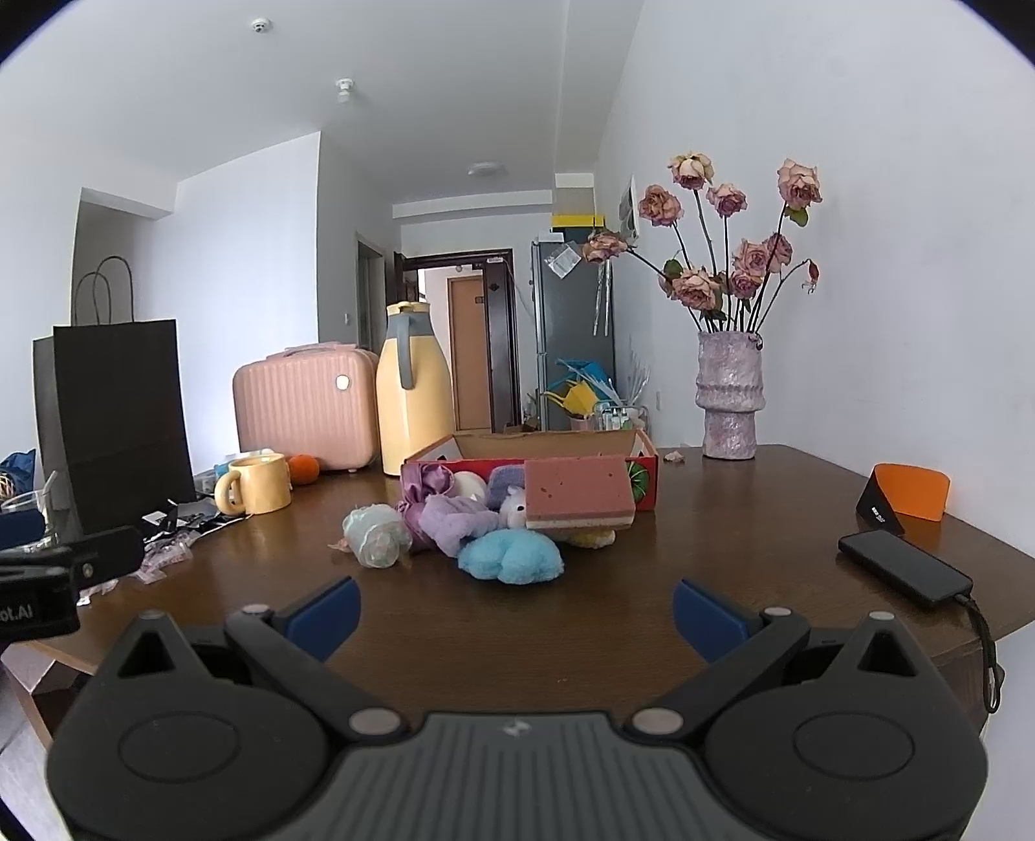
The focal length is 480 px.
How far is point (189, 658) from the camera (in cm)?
6.5
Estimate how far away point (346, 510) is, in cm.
66.9
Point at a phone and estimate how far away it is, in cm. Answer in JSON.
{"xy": [907, 567], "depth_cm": 33.3}
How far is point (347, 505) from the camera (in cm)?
69.6
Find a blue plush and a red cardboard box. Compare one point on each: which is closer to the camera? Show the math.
Blue plush: pixel (515, 556), depth ~ 40.7 cm
Red cardboard box: pixel (447, 447), depth ~ 80.1 cm
Depths: 40.7 < 80.1
Closer to the camera: blue plush
